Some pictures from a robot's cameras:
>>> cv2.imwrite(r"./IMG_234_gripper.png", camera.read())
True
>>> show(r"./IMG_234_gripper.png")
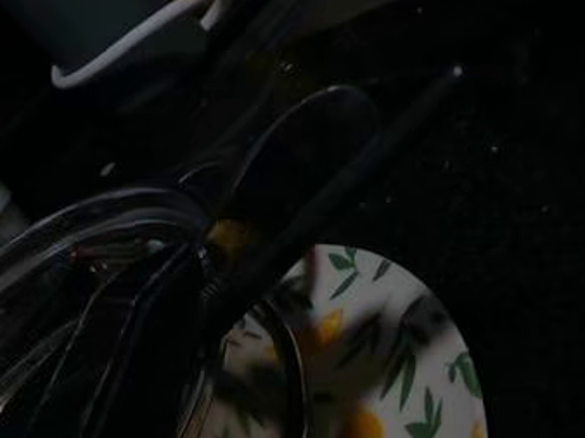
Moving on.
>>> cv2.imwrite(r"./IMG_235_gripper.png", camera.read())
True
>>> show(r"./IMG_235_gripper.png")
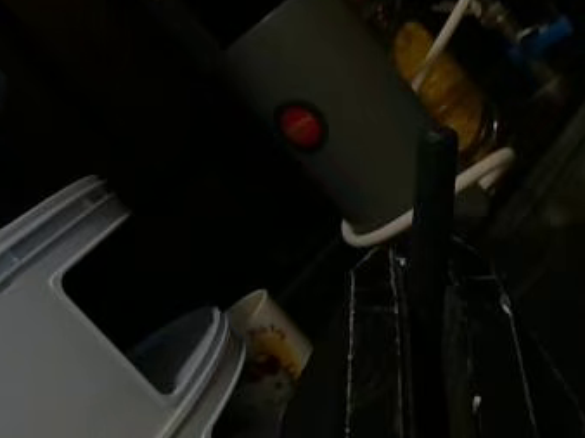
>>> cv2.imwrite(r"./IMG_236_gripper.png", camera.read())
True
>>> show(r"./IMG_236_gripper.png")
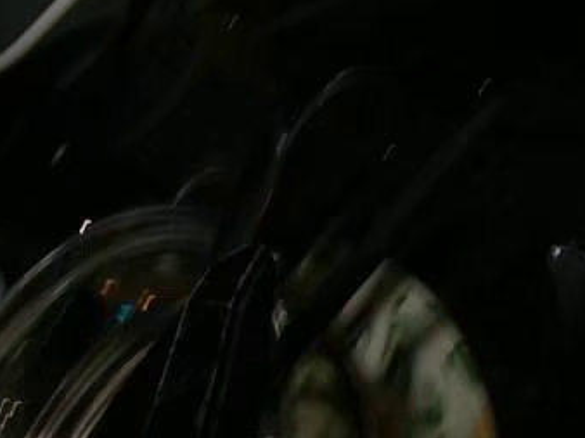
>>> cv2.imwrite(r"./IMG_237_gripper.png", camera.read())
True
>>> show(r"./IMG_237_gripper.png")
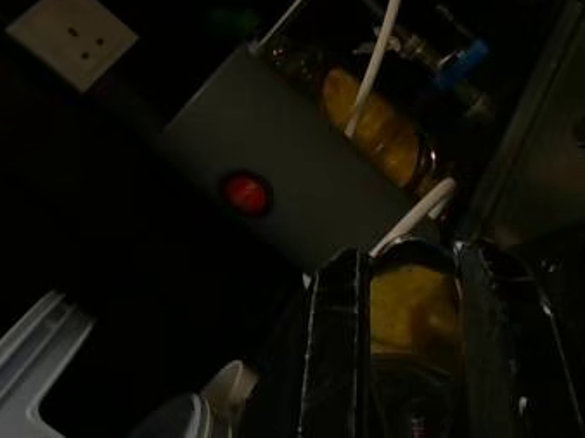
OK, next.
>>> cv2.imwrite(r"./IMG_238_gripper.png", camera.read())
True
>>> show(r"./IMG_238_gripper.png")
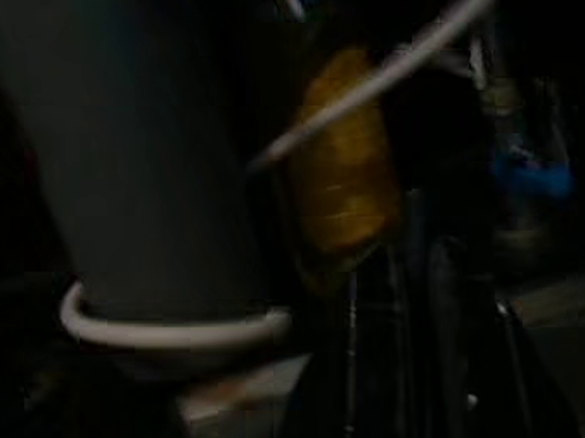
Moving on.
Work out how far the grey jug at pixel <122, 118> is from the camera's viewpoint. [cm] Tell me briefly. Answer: Roughly 39 centimeters from the viewpoint.
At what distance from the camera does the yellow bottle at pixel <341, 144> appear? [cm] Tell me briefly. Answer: Roughly 46 centimeters from the viewpoint.
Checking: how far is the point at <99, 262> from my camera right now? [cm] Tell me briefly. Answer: Approximately 42 centimeters.
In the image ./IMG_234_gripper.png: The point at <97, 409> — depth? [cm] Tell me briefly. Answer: Roughly 7 centimeters.
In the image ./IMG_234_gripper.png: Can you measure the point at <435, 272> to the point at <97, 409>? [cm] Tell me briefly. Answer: 15 centimeters or so.
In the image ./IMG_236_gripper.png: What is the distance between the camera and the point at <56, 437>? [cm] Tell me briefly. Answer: 24 centimeters, roughly.
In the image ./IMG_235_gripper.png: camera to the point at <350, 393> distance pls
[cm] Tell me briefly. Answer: Around 7 centimeters.
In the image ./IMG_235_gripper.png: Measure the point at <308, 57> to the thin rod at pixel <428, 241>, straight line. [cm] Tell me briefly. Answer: approx 47 centimeters
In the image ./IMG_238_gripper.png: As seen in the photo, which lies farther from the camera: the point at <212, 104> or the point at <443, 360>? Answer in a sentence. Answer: I'd go with the point at <212, 104>.
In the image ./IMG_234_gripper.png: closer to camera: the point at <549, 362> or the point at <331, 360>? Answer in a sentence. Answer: The nearer one is the point at <549, 362>.
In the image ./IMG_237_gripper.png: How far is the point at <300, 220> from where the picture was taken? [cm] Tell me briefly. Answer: About 58 centimeters from the camera.
